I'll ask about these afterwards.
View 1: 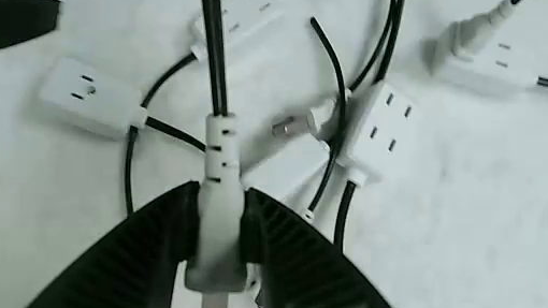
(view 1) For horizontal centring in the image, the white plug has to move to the right.
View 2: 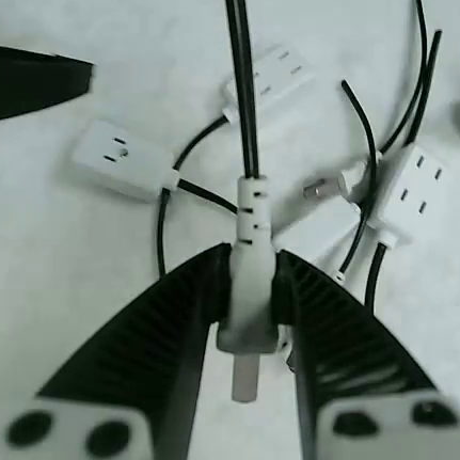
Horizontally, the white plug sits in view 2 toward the left.
